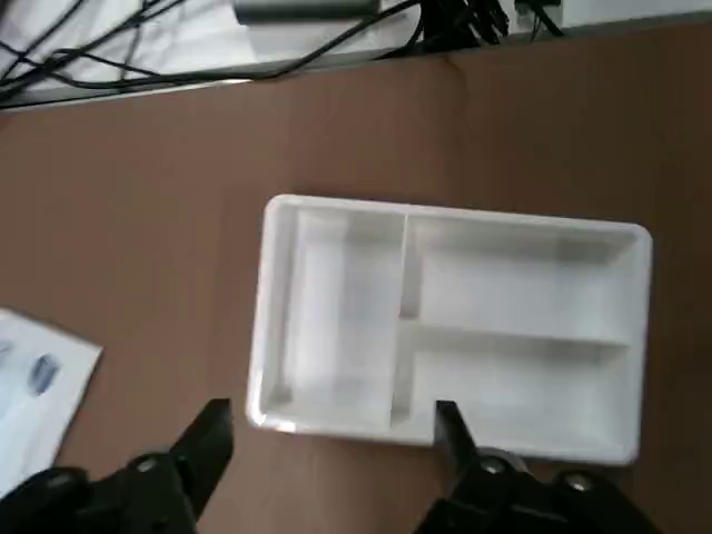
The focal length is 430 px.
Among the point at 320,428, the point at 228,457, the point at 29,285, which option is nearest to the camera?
the point at 228,457

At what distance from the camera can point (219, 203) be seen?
0.306m

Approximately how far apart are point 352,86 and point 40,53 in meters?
0.232

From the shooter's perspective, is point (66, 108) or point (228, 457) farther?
point (66, 108)

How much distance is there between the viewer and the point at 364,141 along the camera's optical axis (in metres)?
0.303

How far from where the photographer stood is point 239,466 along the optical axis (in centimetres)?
29.8

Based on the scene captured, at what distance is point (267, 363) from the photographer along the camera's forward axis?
0.276 m

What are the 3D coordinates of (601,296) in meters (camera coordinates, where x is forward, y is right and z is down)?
(0.283, 0.161, 0.015)

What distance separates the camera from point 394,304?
29.4 centimetres

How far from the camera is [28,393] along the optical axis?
0.300 metres

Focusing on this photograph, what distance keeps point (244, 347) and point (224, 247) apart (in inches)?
2.83

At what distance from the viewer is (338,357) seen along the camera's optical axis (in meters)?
0.294

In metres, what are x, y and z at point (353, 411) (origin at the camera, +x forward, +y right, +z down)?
(0.285, -0.003, 0.091)

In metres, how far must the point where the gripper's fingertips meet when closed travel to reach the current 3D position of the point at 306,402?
0.141

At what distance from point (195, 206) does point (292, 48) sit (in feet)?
0.437

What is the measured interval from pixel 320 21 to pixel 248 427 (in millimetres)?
292

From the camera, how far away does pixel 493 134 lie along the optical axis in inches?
11.78

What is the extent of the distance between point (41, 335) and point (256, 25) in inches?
10.61

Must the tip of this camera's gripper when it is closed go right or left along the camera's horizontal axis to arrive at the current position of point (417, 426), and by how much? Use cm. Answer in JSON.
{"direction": "right", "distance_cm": 4.6}

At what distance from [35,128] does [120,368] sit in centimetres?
18.8

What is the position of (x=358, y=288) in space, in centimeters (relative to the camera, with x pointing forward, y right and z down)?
(29.6, 0.1, 1.1)

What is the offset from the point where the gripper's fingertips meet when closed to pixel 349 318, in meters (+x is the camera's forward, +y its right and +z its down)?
(0.139, 0.003, -0.020)

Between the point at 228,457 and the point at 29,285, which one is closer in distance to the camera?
the point at 228,457

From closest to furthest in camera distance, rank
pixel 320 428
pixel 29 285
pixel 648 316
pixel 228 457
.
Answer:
pixel 228 457
pixel 320 428
pixel 648 316
pixel 29 285

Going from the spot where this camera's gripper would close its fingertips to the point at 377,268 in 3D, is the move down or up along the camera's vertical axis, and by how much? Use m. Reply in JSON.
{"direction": "up", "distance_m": 0.054}

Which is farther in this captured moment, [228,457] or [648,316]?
[648,316]

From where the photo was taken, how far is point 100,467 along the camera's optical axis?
0.989 feet
